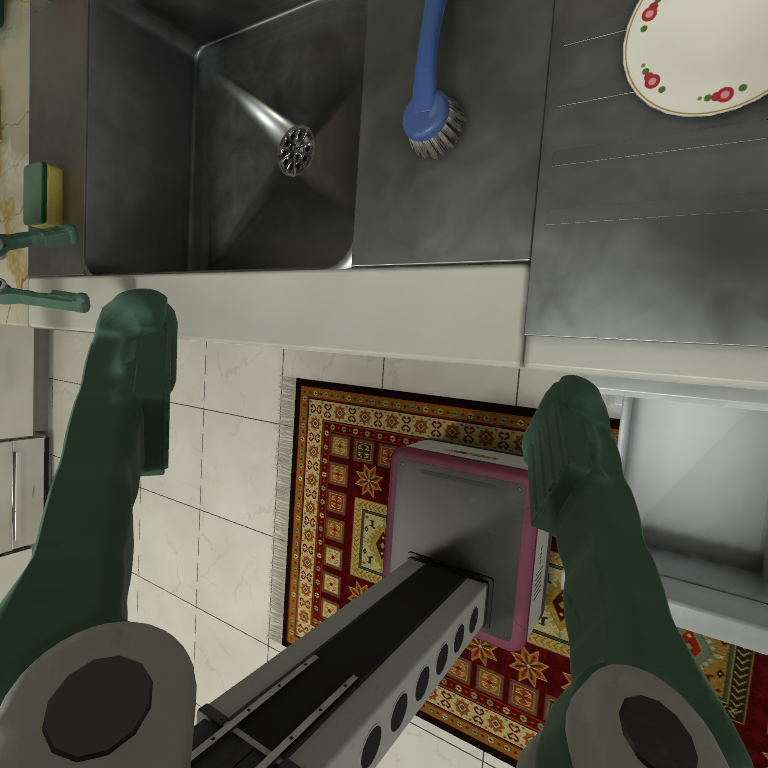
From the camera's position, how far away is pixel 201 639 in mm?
2054

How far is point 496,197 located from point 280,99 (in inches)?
21.50

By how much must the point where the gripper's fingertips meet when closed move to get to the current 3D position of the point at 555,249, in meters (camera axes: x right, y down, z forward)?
(0.140, -0.104, 0.241)

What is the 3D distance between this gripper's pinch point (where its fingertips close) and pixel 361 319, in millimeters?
347

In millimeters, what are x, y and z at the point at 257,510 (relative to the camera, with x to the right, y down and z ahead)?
(-490, 490, 1846)

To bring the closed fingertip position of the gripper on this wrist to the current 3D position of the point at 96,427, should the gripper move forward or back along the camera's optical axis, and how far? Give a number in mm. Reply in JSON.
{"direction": "back", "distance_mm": 54}

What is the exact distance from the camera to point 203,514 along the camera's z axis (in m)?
2.018

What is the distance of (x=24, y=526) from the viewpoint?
260.2 centimetres

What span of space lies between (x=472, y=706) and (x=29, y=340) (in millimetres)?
2697

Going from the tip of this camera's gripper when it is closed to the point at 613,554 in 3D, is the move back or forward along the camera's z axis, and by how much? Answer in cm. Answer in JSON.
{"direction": "back", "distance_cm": 4.8}

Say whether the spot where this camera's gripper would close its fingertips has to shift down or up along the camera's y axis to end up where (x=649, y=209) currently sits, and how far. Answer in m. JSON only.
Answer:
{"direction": "up", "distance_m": 0.123}

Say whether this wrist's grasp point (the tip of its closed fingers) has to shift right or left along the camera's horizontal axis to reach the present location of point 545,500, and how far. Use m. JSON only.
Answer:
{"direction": "right", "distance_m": 0.043}

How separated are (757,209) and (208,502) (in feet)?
6.707

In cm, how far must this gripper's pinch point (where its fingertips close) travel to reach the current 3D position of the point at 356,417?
145.0

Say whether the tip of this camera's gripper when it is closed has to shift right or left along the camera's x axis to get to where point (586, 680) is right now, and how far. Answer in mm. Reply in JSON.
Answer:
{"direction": "right", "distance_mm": 33}

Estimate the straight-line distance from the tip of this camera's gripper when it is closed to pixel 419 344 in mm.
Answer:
312

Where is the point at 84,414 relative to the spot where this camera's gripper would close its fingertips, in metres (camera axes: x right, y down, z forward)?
(-0.047, 0.007, -0.052)

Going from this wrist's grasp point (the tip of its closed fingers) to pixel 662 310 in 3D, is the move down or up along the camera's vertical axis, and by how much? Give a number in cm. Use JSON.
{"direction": "up", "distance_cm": 5.1}

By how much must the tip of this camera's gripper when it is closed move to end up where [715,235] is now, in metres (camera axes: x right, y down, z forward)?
(0.229, -0.099, 0.187)

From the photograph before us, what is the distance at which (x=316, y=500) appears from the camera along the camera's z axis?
5.518ft
